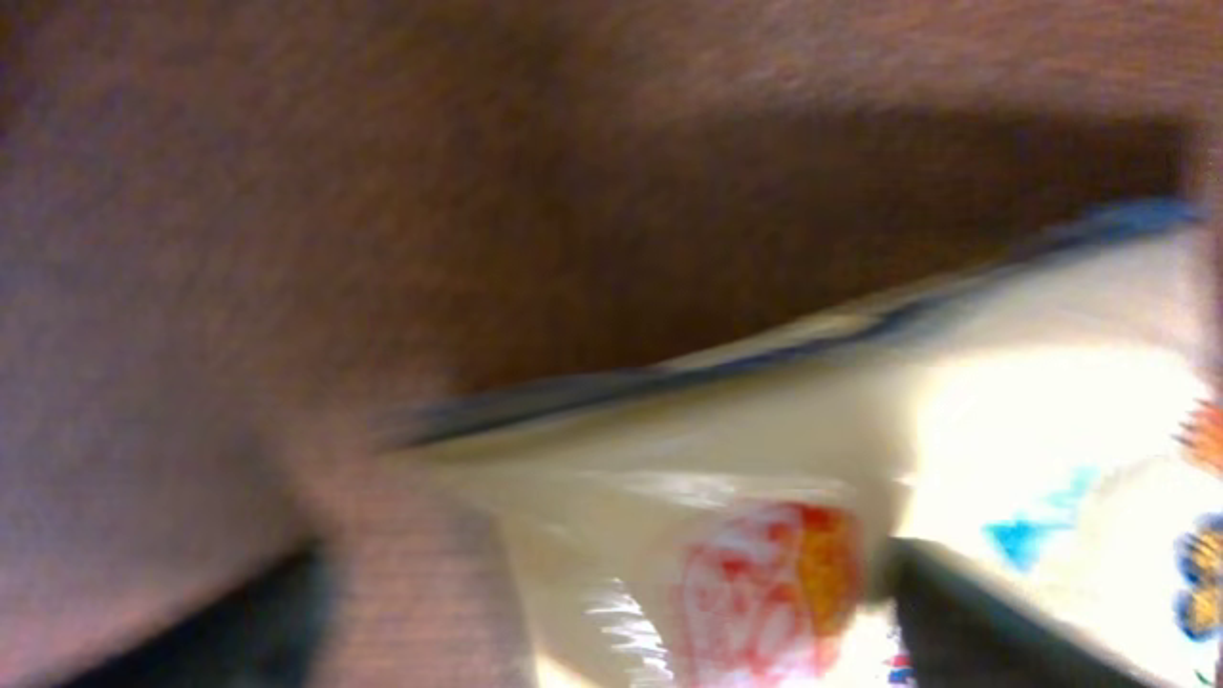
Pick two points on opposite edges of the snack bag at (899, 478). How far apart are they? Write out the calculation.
Actual size ≈ 12.3 cm
Edge pixels: (520, 592), (1203, 388)
Apparent size = √((1203 − 520)² + (592 − 388)²) = 713 px
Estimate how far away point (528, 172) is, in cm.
8.6
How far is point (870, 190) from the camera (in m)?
0.098
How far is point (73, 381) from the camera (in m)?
0.082
